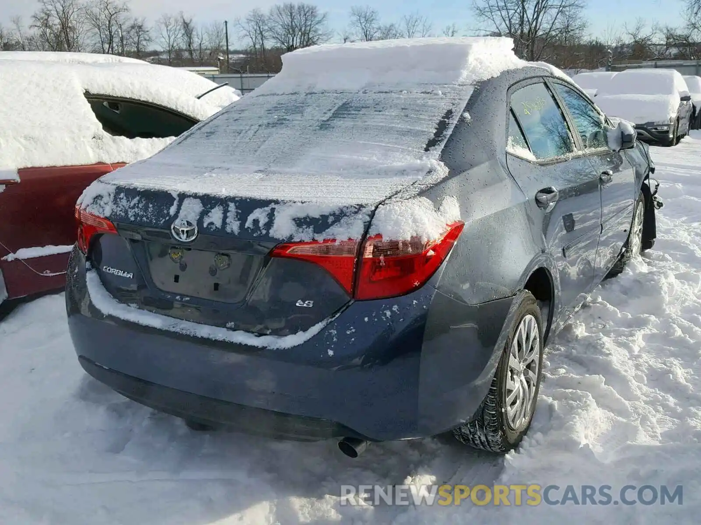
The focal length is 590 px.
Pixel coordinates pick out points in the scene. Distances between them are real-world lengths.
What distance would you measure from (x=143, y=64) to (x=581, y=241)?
3823 millimetres

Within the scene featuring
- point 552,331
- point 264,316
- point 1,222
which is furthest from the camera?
point 1,222

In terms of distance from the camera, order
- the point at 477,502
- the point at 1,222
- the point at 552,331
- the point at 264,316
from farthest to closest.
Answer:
the point at 1,222 > the point at 552,331 > the point at 477,502 > the point at 264,316

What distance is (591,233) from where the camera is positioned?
3176 millimetres

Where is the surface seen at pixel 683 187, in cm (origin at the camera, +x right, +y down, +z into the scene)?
(460, -104, 820)

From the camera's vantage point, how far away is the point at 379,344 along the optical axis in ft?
5.91

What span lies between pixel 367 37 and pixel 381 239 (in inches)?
2798

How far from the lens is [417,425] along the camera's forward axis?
6.31 feet

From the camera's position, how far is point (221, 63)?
204 feet

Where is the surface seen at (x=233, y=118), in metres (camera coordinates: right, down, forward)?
(-0.57, -0.71, 2.91)

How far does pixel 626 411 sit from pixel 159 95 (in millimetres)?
3697

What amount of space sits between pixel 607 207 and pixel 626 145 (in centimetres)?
48

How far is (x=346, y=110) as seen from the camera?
2.65 metres

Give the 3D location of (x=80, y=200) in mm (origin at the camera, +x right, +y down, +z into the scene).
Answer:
(-1051, -241, 2307)

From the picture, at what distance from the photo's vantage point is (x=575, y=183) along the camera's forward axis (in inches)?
114

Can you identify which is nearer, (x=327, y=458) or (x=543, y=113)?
(x=327, y=458)

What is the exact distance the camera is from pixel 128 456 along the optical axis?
242cm

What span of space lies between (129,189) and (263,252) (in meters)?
0.63

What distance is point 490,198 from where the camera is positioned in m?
2.18

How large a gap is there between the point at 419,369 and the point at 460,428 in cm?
61

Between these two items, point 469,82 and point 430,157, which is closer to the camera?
point 430,157

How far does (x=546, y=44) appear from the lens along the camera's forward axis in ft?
104

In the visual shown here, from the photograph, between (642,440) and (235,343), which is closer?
(235,343)
